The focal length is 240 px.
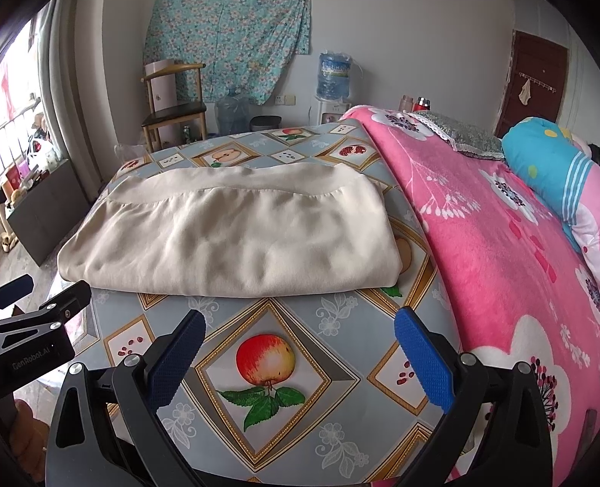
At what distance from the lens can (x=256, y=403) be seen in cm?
16.9

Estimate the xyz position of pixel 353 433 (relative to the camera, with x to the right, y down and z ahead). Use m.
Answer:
(0.048, 0.166, 0.151)

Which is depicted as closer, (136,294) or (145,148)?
(136,294)

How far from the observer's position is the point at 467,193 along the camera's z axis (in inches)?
15.72

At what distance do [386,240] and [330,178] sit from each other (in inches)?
7.08

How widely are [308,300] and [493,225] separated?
37.3 centimetres

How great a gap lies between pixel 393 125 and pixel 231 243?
0.623m

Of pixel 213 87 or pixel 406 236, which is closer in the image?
pixel 406 236

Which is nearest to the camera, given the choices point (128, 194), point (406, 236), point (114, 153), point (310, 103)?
point (406, 236)

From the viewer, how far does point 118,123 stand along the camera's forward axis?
110.8 cm

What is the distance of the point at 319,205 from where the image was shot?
0.339m

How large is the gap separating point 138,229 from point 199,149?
0.333 metres

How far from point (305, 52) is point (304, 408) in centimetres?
208.1

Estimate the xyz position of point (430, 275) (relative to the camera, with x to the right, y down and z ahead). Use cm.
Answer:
(16.4, 3.9, 26.1)

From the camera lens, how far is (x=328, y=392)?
7.09 inches

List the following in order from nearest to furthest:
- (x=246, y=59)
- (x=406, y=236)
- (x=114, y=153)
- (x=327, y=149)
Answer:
(x=406, y=236) → (x=327, y=149) → (x=114, y=153) → (x=246, y=59)

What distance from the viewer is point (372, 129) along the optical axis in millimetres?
597

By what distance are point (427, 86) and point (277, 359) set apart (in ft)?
8.119

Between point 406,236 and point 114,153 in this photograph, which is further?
point 114,153

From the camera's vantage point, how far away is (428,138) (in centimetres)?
60.9

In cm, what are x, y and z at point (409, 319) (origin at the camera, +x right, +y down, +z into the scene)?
(4.7, 3.2, 8.9)

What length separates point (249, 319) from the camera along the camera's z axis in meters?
0.231

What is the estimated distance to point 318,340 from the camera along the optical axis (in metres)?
0.219
